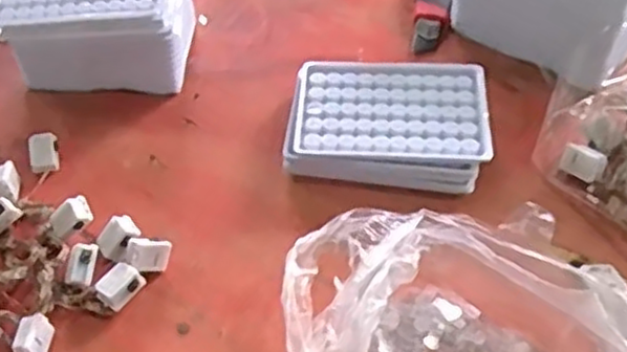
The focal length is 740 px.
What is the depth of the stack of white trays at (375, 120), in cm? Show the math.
Opposite edges: (285, 131), (491, 133)
Real size ≈ 14.8 cm
Apparent size = √((491 - 285)² + (133 - 131)²) = 206 px
Depth = focal length · real size / apparent size = 740 · 14.8 / 206 = 53.2 cm
